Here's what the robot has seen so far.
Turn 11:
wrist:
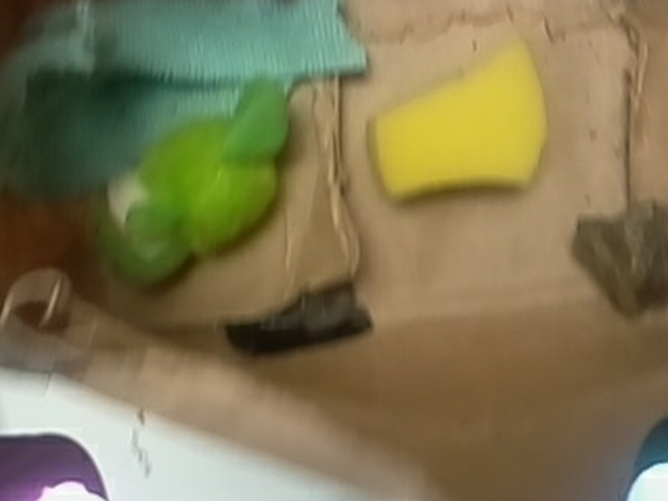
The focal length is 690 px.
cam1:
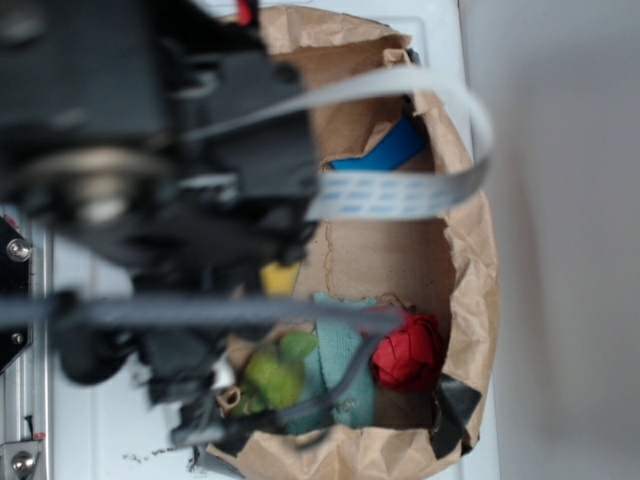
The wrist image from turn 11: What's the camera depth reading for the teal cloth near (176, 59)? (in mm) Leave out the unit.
231
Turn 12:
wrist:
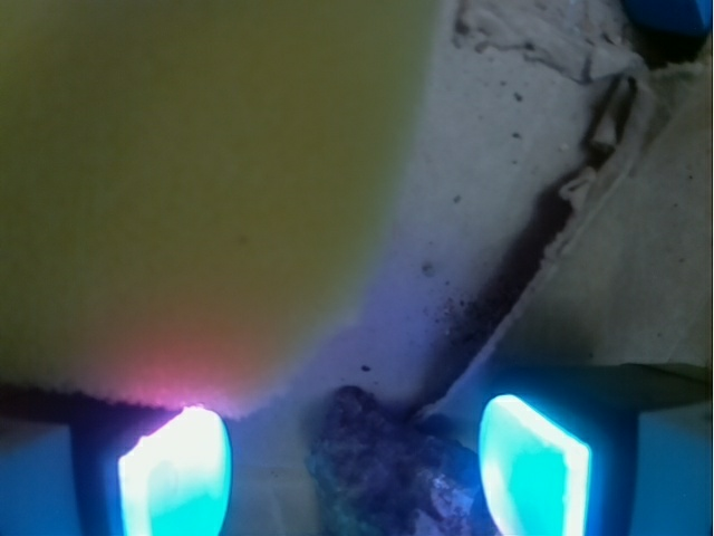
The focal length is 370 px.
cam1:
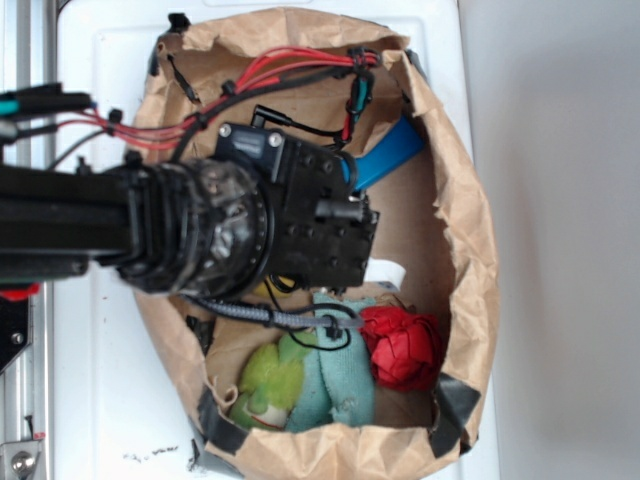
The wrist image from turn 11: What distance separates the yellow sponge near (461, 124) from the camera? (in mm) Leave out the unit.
213
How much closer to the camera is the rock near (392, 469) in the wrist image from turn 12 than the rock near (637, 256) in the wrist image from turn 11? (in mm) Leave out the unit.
155
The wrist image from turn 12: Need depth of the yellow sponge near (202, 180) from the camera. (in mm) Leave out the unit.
52
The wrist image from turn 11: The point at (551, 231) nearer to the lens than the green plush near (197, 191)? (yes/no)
no
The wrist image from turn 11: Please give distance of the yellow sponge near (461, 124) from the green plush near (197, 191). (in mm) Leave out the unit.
84
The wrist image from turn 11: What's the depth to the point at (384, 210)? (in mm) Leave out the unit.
247
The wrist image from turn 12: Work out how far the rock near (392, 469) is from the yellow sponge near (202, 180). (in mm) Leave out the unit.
55
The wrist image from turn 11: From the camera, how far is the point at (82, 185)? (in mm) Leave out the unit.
242
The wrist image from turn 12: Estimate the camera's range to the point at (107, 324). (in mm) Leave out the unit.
56
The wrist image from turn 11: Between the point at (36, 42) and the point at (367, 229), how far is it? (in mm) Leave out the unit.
122
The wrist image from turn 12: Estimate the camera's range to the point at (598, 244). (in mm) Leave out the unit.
63
